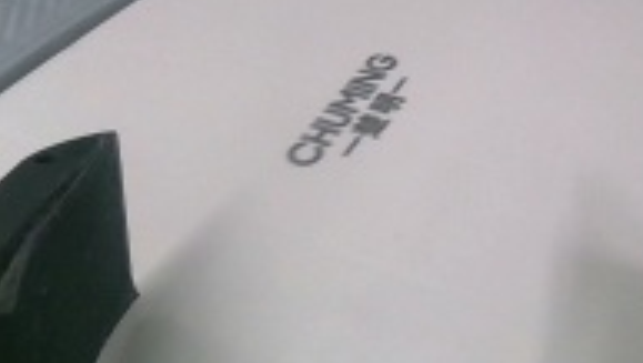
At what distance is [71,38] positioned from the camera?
177mm

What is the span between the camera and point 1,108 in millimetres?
154

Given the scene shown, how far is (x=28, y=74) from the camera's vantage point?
16.5 centimetres

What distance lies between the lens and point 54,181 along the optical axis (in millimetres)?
84

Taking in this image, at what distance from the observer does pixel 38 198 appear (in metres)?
0.080

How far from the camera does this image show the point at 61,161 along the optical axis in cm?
8.9

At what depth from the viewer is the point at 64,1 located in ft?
0.599

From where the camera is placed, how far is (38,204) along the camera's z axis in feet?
0.260
